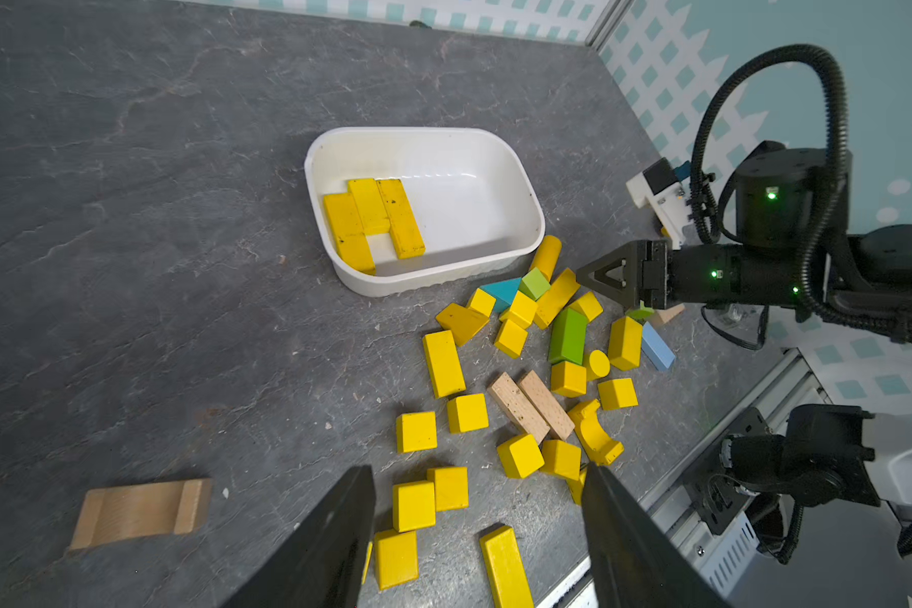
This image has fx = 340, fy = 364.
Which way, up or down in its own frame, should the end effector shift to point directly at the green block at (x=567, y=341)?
down
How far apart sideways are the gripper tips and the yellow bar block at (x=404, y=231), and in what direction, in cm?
7.7 centimeters left
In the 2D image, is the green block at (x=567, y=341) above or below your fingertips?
above
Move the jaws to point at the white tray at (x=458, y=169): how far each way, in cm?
2.0 centimeters left, 2.3 centimeters up
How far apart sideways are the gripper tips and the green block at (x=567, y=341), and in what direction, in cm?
10.9 centimeters right
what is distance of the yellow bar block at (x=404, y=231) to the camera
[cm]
37.8 centimeters
